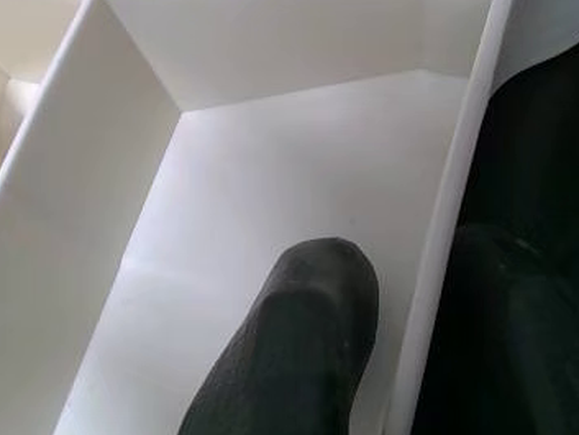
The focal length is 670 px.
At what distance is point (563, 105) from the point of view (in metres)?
0.119

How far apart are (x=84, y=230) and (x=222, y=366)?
0.056m

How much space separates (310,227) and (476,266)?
0.149ft

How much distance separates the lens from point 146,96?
130 mm

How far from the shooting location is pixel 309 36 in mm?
117

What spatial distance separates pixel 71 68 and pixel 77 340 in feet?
0.150

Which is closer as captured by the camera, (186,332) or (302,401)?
(302,401)

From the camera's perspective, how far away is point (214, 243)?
0.406 feet

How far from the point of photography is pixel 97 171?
0.387 feet

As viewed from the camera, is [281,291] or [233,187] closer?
[281,291]

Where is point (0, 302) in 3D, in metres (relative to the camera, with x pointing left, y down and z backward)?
(0.042, 0.013, -0.101)

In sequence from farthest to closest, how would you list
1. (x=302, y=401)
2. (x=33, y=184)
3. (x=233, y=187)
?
(x=233, y=187) > (x=33, y=184) > (x=302, y=401)

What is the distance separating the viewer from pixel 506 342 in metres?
0.067

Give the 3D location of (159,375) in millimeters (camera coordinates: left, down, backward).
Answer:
(22, 27, -117)

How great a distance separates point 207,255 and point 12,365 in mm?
37

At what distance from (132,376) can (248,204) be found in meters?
0.037

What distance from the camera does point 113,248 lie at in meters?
0.119

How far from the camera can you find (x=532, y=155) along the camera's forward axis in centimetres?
11.7

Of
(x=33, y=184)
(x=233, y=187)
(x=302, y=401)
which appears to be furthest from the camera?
(x=233, y=187)

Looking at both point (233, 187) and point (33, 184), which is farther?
point (233, 187)

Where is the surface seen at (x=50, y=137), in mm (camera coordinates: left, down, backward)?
(37, -13, -107)

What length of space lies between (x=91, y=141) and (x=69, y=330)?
1.27 inches

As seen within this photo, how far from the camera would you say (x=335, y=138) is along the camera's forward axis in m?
0.125
